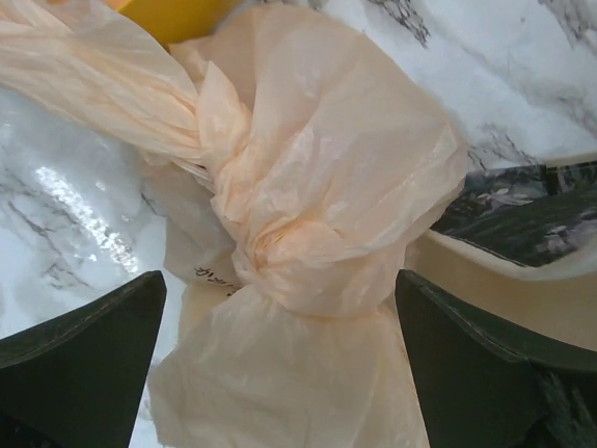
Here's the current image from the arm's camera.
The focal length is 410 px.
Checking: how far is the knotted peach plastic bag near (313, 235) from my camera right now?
14.4 cm
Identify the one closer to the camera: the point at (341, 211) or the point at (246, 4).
the point at (341, 211)
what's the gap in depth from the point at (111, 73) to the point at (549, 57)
16.7 cm
